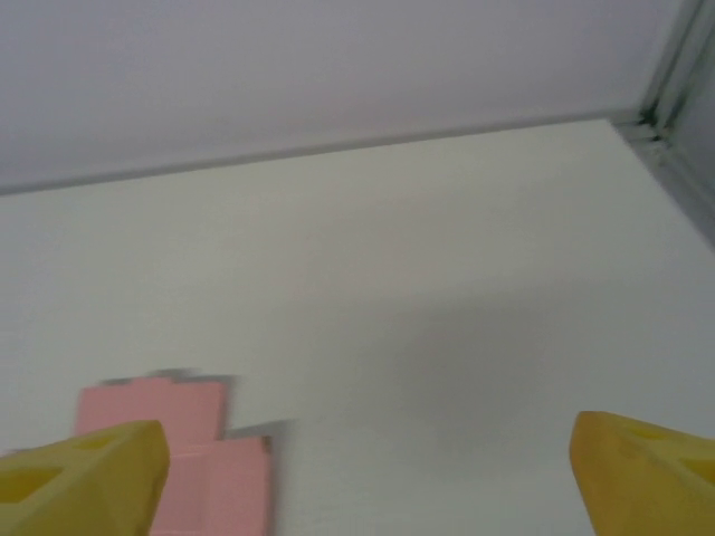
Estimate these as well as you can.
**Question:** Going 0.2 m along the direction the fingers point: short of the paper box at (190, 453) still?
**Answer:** no

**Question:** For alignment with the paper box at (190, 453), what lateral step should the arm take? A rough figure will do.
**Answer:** I'd say 4 in to the left.

